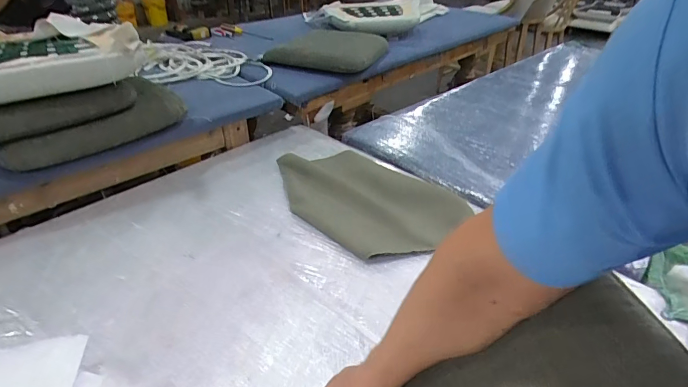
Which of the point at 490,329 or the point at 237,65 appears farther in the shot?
the point at 237,65

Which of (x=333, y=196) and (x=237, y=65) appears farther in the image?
(x=237, y=65)

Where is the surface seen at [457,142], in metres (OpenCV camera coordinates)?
(0.364, -0.162, 1.267)

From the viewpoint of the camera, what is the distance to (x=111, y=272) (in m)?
0.831

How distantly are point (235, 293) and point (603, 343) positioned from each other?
63.7cm

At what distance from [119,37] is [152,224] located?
43.1 cm

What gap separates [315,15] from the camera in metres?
2.179

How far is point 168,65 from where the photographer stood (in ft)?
4.903

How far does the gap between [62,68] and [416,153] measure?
92.9 cm

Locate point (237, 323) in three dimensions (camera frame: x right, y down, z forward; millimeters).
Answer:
(-196, 239, 729)

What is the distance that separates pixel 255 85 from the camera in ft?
4.510

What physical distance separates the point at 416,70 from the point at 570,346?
1665 millimetres

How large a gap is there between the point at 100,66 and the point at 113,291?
0.493 metres

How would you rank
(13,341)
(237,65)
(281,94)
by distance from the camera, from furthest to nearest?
(237,65), (281,94), (13,341)

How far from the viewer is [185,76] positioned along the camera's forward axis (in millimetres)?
1465

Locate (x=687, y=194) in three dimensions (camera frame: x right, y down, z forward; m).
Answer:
(0.171, 0.001, 0.198)

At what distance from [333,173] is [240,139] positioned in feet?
1.332

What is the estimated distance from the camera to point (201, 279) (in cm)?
81.5

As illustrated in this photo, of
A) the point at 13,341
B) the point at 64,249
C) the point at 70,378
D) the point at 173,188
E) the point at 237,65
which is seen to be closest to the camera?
the point at 70,378

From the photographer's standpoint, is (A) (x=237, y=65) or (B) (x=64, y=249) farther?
(A) (x=237, y=65)

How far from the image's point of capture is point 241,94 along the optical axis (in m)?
1.392

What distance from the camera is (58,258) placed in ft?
2.830

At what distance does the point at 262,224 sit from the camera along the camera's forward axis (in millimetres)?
966
